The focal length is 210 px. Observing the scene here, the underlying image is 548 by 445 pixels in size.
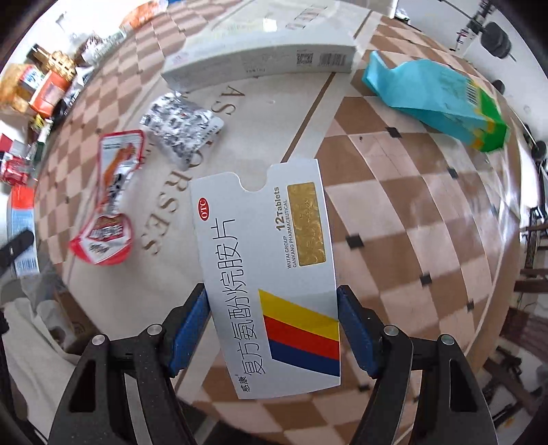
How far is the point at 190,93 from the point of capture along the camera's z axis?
221 mm

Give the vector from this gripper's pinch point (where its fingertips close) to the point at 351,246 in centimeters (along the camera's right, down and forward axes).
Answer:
(6.9, -2.2, 4.9)

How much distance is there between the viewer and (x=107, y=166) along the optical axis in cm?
21.1

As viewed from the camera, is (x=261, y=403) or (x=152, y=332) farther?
(x=261, y=403)

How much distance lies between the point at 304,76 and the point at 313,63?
0.076 feet

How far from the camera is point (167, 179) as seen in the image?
0.672 ft

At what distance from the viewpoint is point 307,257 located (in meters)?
0.117

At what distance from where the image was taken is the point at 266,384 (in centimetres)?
11.9

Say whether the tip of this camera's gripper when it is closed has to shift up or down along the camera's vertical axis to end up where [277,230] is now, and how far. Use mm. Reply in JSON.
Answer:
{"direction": "up", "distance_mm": 37}

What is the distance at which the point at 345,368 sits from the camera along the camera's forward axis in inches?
6.34

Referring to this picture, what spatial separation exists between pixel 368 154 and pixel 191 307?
202mm

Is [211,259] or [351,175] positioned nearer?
[211,259]

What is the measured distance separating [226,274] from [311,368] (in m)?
0.084

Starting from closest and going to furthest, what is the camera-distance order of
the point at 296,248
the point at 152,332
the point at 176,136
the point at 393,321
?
1. the point at 152,332
2. the point at 296,248
3. the point at 393,321
4. the point at 176,136

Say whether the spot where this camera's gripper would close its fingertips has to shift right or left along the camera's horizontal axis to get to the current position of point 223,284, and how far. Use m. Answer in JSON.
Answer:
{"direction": "left", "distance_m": 0.030}

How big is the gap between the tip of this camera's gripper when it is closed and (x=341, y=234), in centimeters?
8.6

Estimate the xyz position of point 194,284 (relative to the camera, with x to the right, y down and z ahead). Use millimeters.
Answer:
(-73, 50, 183)

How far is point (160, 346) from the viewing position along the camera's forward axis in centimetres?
6.4

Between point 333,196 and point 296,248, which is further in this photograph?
point 333,196

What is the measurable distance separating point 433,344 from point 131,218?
282 mm

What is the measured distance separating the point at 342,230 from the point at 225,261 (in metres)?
0.110

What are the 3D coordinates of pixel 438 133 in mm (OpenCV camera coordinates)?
(209, -124, 183)

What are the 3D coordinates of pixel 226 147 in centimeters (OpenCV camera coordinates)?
(-4.8, -8.7, 20.3)

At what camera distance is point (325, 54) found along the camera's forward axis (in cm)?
18.1

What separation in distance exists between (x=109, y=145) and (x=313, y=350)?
0.336 metres

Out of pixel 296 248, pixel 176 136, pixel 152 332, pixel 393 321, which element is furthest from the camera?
pixel 176 136

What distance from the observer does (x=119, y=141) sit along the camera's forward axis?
211 mm
